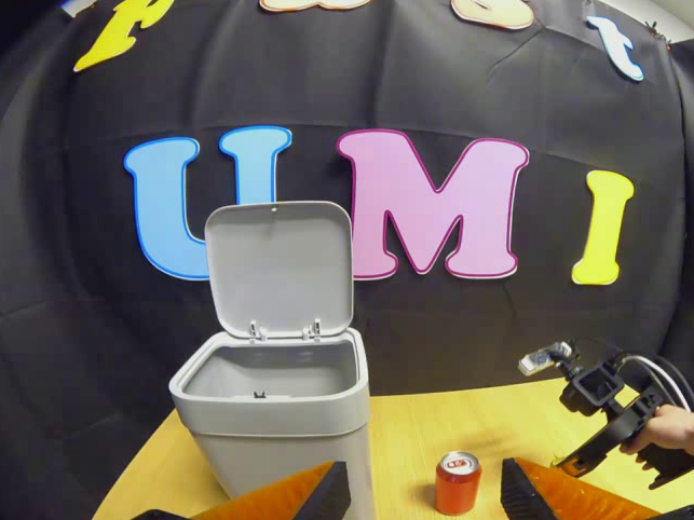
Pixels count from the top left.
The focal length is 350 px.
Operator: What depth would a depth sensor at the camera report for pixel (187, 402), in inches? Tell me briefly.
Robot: 10.6 inches.
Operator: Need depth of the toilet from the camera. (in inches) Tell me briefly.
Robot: No toilet in view, so I can't say.
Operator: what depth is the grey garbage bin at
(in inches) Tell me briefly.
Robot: 10.6 inches, roughly.
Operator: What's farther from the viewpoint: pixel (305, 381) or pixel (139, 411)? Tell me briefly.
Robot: It would be pixel (139, 411).
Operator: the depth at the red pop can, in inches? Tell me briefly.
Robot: Roughly 13.0 inches from the viewpoint.
